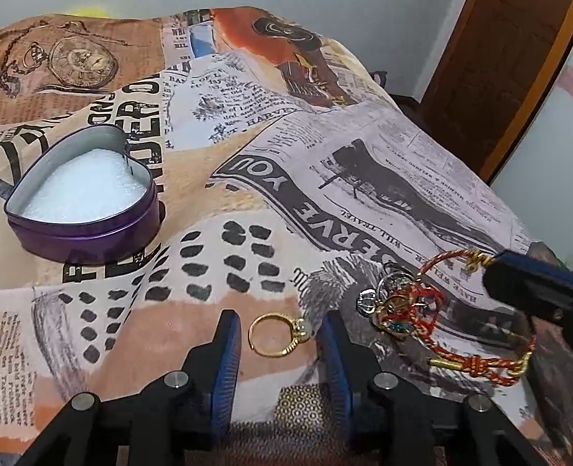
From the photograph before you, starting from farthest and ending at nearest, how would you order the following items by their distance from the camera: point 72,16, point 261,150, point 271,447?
point 72,16 > point 261,150 > point 271,447

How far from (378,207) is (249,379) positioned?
14.4 cm

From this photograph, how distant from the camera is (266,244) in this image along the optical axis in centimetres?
15.6

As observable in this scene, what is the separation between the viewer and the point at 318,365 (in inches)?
4.54

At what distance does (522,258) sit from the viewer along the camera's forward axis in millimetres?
113

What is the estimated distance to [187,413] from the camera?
67 mm

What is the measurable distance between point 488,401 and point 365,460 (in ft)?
0.154

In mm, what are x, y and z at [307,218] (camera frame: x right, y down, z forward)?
(12, -8, 180)

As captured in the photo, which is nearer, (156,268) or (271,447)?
(271,447)

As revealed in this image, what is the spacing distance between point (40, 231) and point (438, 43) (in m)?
2.336

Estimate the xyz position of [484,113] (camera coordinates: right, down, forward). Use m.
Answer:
(1.195, -0.728, 1.538)

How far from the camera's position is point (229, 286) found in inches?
5.30

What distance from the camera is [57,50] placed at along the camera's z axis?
1.149 feet

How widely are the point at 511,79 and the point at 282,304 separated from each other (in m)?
1.966

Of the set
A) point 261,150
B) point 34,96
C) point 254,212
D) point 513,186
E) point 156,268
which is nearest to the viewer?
point 156,268

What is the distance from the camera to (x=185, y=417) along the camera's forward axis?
6.6cm

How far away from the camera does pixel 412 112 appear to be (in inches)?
78.85

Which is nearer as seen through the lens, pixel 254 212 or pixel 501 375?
pixel 501 375

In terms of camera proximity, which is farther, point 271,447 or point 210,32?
point 210,32

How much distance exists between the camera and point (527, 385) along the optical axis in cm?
10.0

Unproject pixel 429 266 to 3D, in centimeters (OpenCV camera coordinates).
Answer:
(8.1, 1.8, 16.6)

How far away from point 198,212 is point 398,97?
2247 mm

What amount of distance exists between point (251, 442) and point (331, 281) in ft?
0.275
